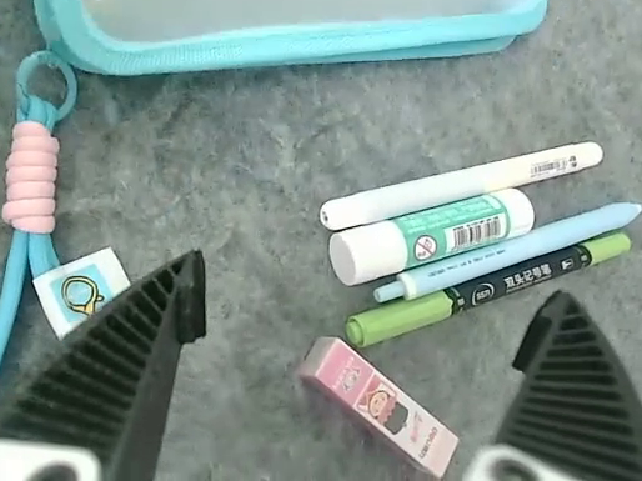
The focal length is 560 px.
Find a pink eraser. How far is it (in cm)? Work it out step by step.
Position in the image: (374, 407)
Opposite edges: (310, 350), (451, 458)
Span in pixels = √((451 − 310)² + (458 − 350)²) = 178 px
Actual span ≈ 6.2 cm
Depth = focal length × actual span ÷ span in pixels = 560 × 6.2 ÷ 178 = 19.5 cm
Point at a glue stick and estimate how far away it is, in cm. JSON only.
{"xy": [430, 235], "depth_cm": 20.7}
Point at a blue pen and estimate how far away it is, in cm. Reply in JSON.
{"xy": [511, 249], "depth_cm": 22.5}
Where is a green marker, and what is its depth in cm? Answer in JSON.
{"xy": [486, 286], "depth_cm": 21.9}
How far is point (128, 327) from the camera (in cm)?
10.3
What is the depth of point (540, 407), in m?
0.09
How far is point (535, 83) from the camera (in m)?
0.26
